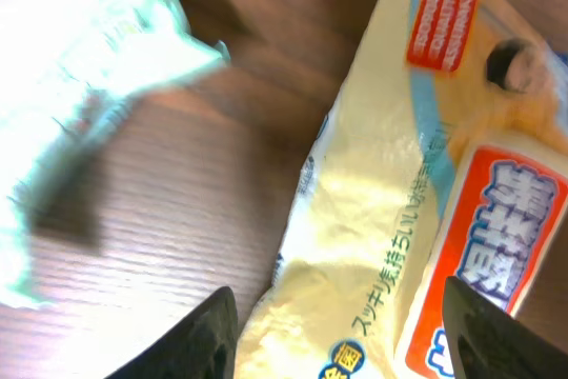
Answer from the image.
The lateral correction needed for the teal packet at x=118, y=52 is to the left.
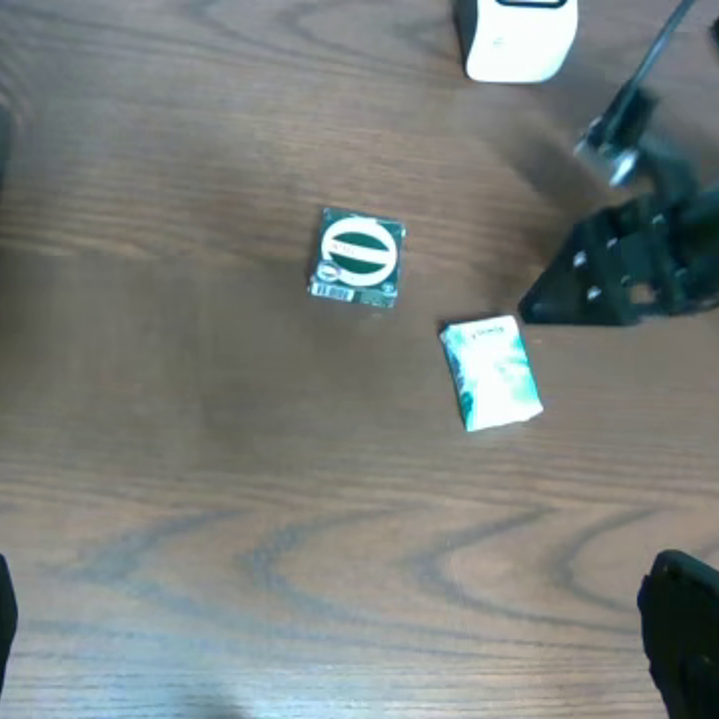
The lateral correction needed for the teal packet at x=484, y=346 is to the right.
